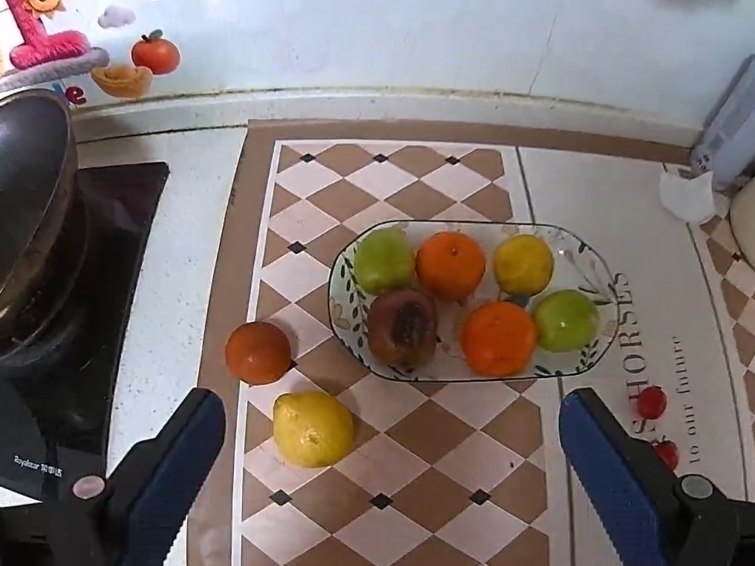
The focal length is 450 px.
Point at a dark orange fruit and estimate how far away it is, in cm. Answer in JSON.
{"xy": [257, 351], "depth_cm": 34.1}
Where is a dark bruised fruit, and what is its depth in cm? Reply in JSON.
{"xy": [402, 323], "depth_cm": 34.1}
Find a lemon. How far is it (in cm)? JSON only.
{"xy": [311, 428], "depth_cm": 30.8}
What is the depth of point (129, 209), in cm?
45.5
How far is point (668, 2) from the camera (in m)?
0.364
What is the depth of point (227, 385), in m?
0.375
